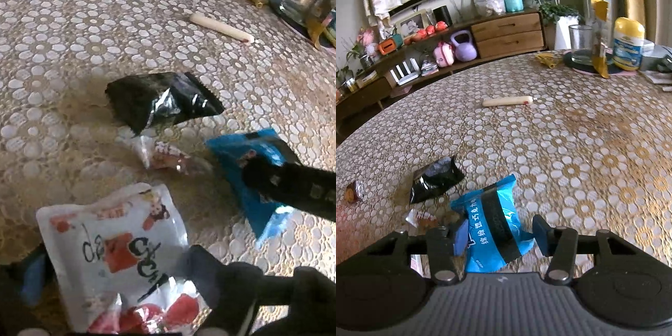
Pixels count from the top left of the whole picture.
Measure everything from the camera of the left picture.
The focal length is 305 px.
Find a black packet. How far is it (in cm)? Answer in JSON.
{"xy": [163, 100], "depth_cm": 19.8}
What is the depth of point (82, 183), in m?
0.192
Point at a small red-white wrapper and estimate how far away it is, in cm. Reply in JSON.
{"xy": [163, 156], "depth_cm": 19.6}
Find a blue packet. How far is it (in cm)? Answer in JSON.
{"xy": [235, 161], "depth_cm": 19.1}
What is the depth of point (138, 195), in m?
0.150
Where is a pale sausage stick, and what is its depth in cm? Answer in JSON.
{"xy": [220, 27], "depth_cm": 30.4}
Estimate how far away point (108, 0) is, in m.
0.300
